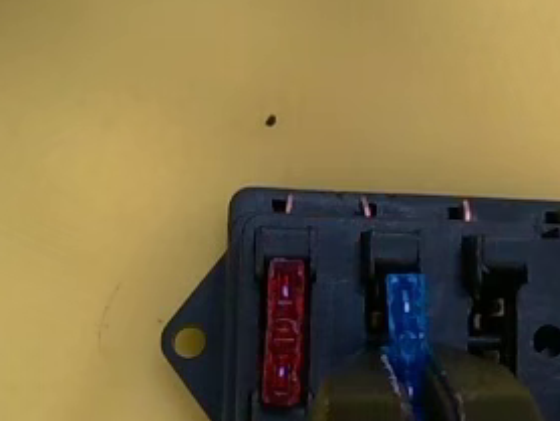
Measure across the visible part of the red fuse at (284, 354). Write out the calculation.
Actual size ~ 2.0 cm
Endpoints: (282, 408), (288, 259)
Size in the image = sqrt((288 - 282)**2 + (408 - 259)**2) = 149 px
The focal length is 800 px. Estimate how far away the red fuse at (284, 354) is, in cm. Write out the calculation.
Distance from the camera = focal length * actual size / size in the image = 800 * 2.0 / 149 = 10.7 cm
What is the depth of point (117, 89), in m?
0.134
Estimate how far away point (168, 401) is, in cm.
13.1
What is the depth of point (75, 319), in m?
0.130
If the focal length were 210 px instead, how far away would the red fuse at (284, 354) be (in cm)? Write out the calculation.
Distance from the camera = focal length * actual size / size in the image = 210 * 2.0 / 149 = 2.8 cm
